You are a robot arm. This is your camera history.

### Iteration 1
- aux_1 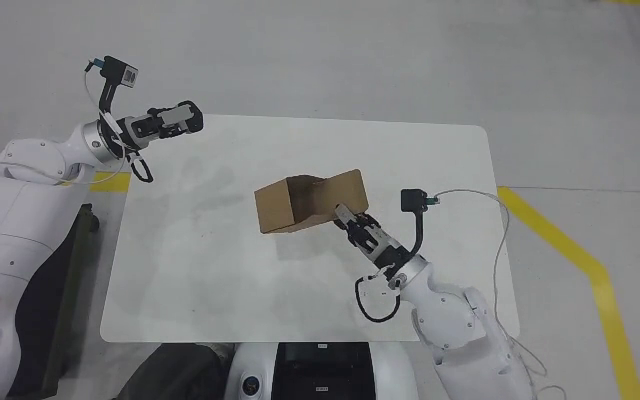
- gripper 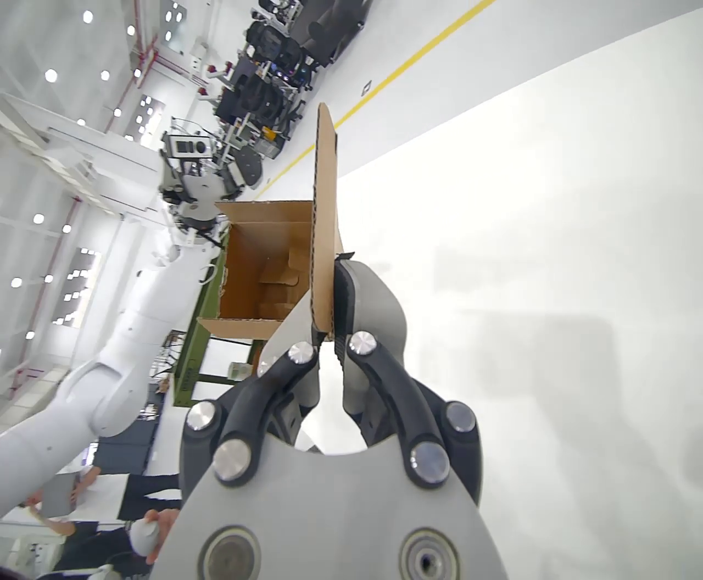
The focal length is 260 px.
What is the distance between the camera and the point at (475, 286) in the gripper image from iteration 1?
32.2 cm
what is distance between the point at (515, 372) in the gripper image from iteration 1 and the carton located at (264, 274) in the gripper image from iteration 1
26.5 cm

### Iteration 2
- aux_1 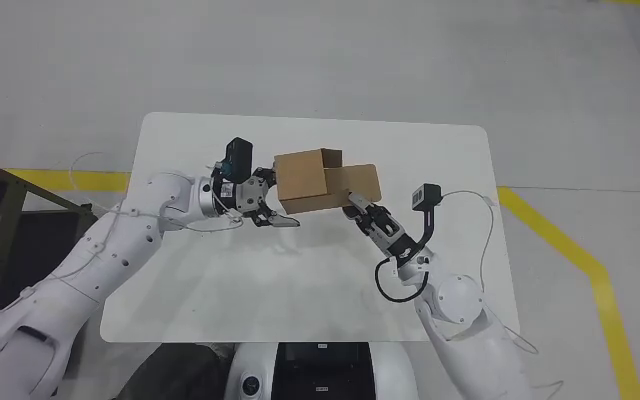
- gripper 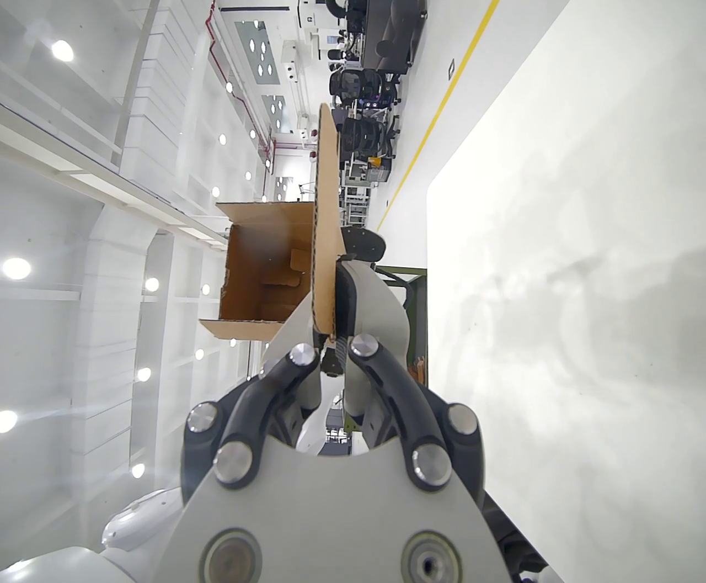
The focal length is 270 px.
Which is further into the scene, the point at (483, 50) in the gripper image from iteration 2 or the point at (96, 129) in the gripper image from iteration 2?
The point at (96, 129) in the gripper image from iteration 2
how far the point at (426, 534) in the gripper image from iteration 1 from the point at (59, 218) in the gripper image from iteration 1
717.7 cm
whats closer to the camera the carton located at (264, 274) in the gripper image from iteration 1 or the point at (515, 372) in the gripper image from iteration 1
The carton located at (264, 274) in the gripper image from iteration 1
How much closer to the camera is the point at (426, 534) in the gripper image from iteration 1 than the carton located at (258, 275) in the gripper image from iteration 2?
16.0 cm
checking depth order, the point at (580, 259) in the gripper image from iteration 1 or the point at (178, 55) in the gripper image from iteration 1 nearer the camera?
The point at (580, 259) in the gripper image from iteration 1
